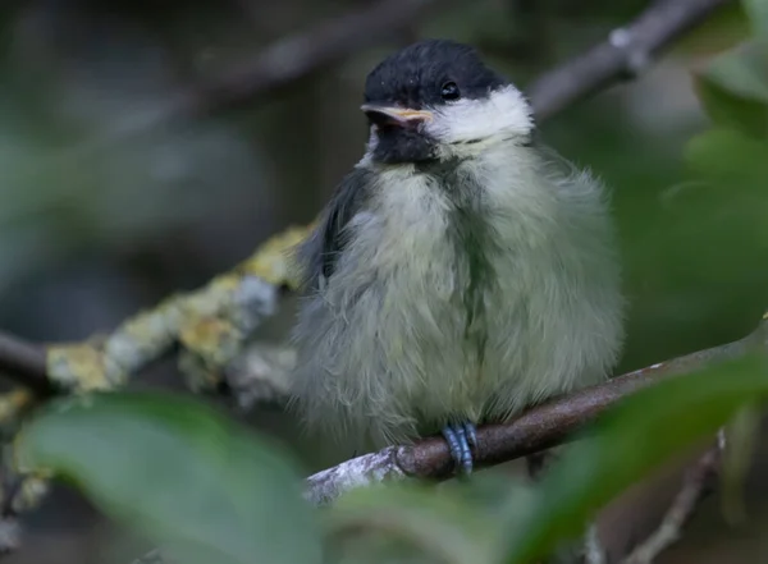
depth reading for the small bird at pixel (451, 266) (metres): 0.295
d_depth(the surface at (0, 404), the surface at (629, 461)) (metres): 0.184
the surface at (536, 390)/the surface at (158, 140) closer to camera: surface at (536, 390)
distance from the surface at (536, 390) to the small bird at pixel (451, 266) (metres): 0.026
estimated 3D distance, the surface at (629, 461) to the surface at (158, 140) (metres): 0.254
